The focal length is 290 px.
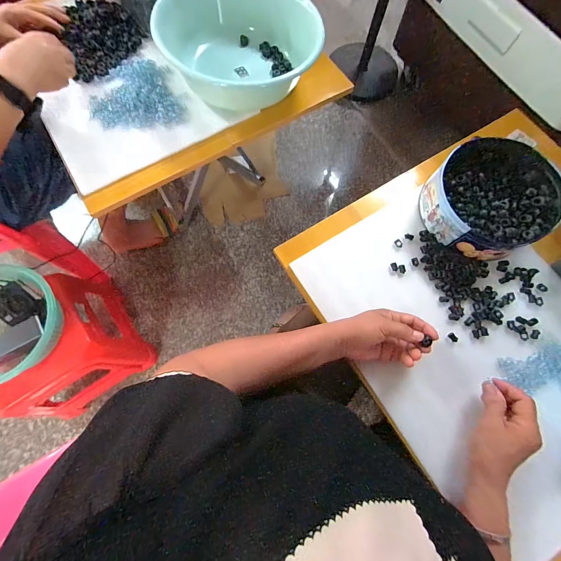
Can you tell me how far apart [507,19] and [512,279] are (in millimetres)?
758

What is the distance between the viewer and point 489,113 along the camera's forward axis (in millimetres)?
900

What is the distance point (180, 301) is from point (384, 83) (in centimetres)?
116.6

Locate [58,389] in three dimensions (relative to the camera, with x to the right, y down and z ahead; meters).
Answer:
(-0.528, 0.255, 0.676)

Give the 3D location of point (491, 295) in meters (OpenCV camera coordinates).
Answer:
(0.337, 0.024, 0.485)

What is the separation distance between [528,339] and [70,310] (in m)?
0.882

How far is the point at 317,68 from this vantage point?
640 mm

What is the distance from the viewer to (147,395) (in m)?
0.267

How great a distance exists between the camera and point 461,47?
0.911m

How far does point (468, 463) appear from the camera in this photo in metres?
0.394

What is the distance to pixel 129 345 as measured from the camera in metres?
0.800

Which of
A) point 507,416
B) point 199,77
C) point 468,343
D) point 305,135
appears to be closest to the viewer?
point 507,416

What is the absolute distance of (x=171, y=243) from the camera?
101.6 centimetres

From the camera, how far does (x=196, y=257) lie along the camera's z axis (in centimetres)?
101.0

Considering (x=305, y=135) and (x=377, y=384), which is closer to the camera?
(x=377, y=384)

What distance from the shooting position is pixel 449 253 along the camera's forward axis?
49.5 centimetres

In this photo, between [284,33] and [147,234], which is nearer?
[284,33]

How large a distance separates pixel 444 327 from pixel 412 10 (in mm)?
1136

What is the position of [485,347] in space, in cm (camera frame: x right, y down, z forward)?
(31.6, 10.4, 46.8)

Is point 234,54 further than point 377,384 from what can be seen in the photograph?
Yes

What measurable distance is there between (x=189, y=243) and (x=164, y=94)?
0.526 m

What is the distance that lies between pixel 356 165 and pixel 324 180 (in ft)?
0.483

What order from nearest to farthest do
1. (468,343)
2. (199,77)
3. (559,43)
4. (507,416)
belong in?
(507,416)
(468,343)
(199,77)
(559,43)
